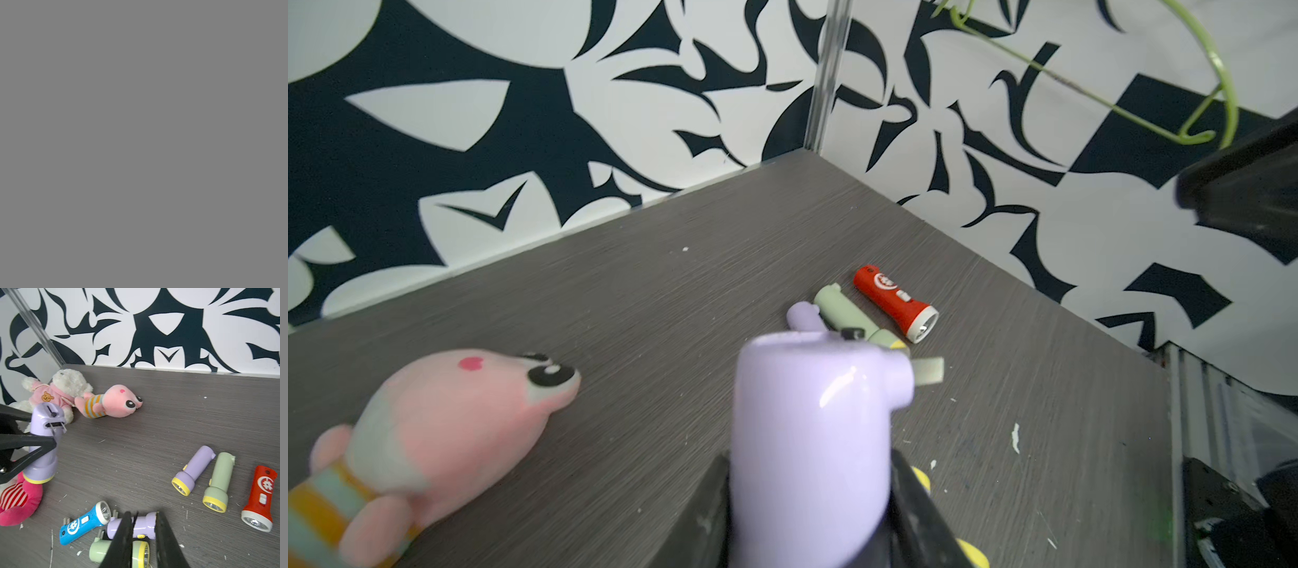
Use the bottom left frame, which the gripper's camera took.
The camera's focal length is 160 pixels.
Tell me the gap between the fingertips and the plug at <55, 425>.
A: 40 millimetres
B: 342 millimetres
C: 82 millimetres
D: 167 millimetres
D: 167 millimetres
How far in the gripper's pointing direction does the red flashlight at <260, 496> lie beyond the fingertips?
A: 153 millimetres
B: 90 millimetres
A: 153 millimetres
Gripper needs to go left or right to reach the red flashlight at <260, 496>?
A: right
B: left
A: right
